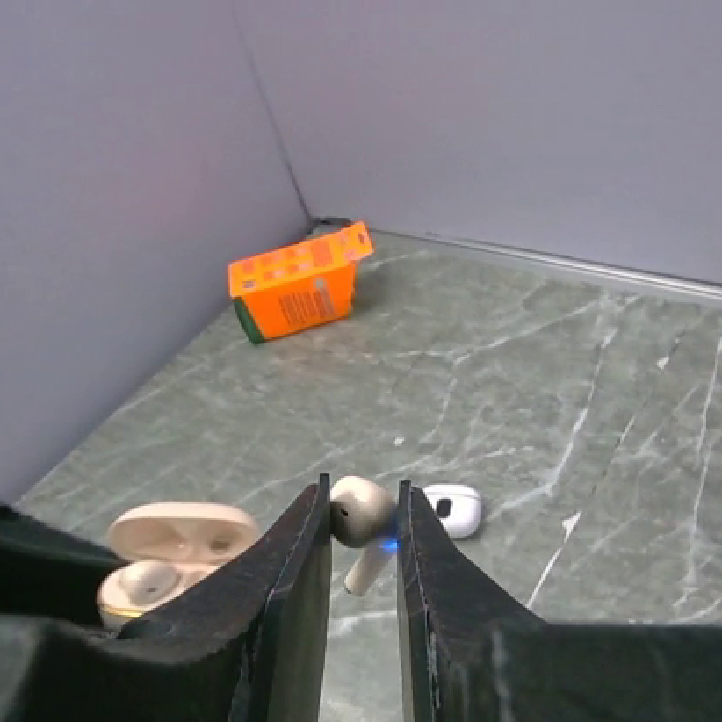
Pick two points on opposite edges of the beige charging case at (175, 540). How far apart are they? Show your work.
Real span: about 5.1 cm
Edge pixels: (104, 579), (237, 508)
Apparent span = sqrt((237 - 104)^2 + (579 - 508)^2) = 151 px
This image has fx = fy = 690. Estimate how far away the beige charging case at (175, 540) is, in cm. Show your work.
Depth = focal length * real span / apparent span = 690 * 5.1 / 151 = 23.3 cm
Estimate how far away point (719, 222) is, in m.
0.664
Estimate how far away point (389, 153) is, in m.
0.823
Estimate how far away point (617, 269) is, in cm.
75.0
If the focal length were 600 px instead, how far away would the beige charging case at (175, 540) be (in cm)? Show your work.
Depth = focal length * real span / apparent span = 600 * 5.1 / 151 = 20.3 cm
